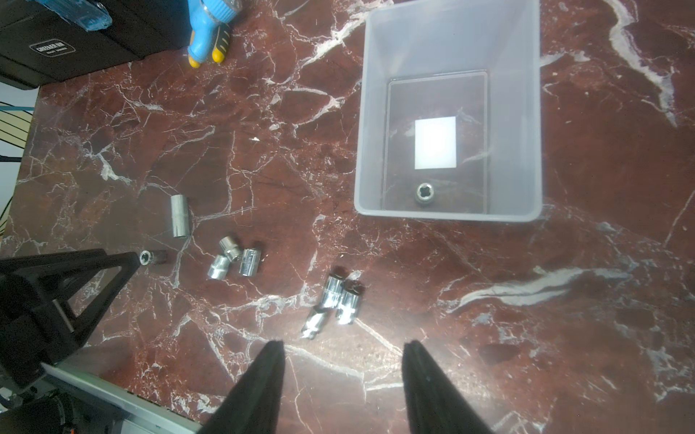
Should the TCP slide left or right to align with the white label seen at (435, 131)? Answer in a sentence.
Measured against the claw, the white label seen at (435, 131) lies right.
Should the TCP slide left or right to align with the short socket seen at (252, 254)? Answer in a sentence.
Measured against the claw, the short socket seen at (252, 254) lies left.
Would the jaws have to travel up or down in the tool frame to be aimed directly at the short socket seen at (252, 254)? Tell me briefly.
Move down.
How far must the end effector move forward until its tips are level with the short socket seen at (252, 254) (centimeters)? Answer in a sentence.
The fingertips would come level with the short socket seen at (252, 254) after a forward move of 14.7cm.
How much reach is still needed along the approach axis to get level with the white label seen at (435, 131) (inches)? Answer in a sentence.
Projected onto the approach axis, the distance from the fingertips to the white label seen at (435, 131) comes to 6.9in.
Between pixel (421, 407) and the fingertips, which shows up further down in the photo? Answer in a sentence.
In the photo, pixel (421, 407) appears further down.
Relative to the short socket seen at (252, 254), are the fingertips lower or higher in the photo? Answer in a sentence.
In the photo, the fingertips appear lower than the short socket seen at (252, 254).
